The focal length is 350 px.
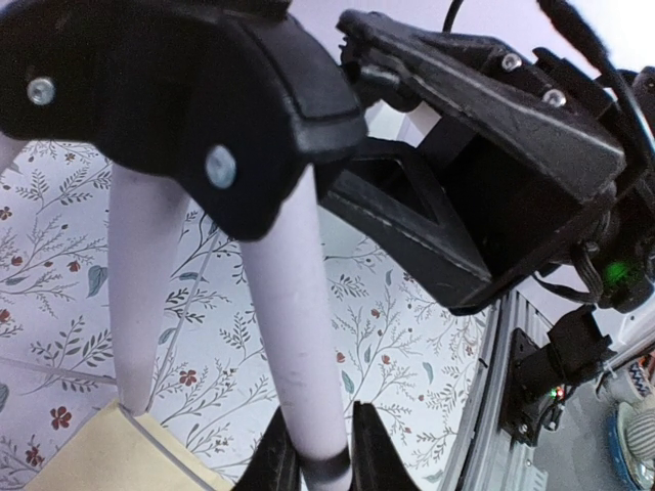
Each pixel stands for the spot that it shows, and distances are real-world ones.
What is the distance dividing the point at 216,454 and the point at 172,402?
50 mm

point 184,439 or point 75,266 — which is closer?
point 184,439

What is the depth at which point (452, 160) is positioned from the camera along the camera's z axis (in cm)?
12.7

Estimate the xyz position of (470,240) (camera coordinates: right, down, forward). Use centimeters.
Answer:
(5.0, 0.0, 11.3)

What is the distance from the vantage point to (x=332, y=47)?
0.58 metres

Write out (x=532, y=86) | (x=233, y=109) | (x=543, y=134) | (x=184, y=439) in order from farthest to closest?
(x=184, y=439), (x=532, y=86), (x=543, y=134), (x=233, y=109)

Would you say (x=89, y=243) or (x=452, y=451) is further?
(x=452, y=451)

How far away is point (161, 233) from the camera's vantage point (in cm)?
7.3

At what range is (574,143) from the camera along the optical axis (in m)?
0.07

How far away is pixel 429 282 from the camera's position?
105 mm

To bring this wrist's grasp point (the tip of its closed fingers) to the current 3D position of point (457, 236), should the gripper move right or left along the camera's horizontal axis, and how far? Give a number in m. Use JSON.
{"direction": "right", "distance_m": 0.044}

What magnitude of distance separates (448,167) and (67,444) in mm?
277

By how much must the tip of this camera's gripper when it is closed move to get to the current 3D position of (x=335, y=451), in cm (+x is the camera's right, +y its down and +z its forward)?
(0.2, -0.3, -2.3)

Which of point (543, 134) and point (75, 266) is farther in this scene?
point (75, 266)

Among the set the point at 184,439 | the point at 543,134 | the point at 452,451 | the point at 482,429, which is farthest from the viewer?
the point at 482,429

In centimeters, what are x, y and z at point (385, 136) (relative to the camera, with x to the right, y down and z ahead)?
(5.7, -9.9, 31.6)

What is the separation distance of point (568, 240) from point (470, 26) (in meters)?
0.52

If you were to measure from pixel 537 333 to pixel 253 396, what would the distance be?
52.1cm

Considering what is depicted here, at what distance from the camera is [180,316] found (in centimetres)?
27.2

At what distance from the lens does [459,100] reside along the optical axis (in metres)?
0.06

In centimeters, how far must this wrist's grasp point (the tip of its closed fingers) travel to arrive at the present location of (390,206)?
6.4

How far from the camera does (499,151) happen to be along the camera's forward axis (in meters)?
0.11

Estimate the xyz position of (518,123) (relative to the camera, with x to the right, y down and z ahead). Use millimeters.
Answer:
(43, -26, 66)

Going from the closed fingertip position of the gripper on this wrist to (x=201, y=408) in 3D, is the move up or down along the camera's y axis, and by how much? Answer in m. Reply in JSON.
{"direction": "down", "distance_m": 0.073}

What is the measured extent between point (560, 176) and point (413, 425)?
12.00 inches

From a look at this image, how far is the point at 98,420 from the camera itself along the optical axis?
0.604ft
